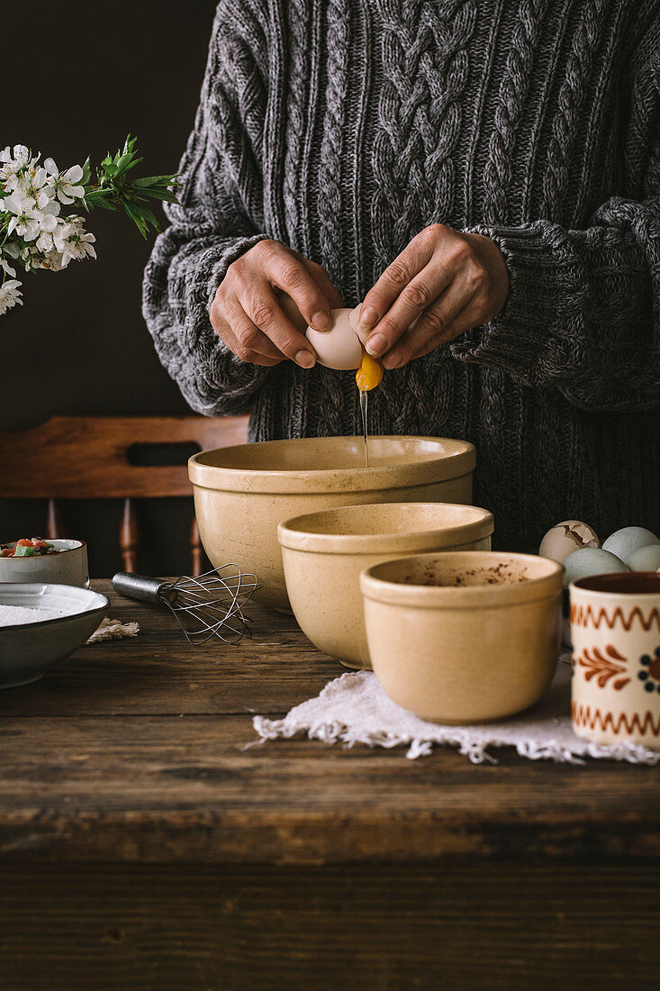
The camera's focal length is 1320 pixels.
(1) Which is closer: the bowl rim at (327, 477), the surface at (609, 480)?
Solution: It's the bowl rim at (327, 477).
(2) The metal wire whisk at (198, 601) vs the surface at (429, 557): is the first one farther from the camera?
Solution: Yes
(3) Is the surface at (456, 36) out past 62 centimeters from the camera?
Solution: Yes
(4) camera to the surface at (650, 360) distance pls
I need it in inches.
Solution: Looks like 56.9 inches.
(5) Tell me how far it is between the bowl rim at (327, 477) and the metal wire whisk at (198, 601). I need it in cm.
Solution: About 22.1 centimeters, straight-line.
